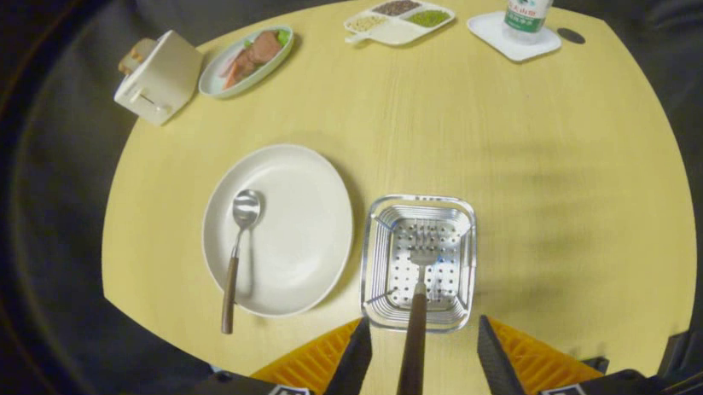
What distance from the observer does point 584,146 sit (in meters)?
0.25

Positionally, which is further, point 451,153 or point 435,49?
point 435,49

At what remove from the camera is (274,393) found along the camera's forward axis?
0.227 ft

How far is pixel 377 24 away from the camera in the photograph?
418mm

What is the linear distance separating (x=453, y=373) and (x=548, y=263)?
17.0 centimetres

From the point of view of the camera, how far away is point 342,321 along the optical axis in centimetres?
27.5

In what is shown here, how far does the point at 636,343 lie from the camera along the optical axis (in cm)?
15.0

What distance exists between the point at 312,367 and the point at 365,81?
0.40m

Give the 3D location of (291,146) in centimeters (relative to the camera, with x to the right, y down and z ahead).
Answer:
(-7.6, -7.1, 33.3)

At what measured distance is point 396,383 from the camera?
0.23 m

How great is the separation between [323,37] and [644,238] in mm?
646

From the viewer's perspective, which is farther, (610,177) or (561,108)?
(561,108)

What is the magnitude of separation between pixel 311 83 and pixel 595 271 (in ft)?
1.61

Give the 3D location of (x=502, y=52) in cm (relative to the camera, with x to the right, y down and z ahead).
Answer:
(20.6, -26.4, 32.7)

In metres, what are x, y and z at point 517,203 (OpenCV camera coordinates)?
(0.175, 0.005, 0.261)

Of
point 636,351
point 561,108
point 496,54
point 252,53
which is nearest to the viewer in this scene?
point 636,351

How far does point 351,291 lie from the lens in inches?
11.15

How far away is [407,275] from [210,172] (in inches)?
13.85

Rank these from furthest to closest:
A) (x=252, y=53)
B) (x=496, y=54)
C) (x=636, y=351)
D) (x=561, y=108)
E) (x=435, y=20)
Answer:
(x=252, y=53)
(x=435, y=20)
(x=496, y=54)
(x=561, y=108)
(x=636, y=351)

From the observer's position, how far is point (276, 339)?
0.952ft

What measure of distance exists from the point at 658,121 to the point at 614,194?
212mm

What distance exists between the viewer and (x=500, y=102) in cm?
30.8

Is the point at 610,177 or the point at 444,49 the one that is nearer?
the point at 610,177
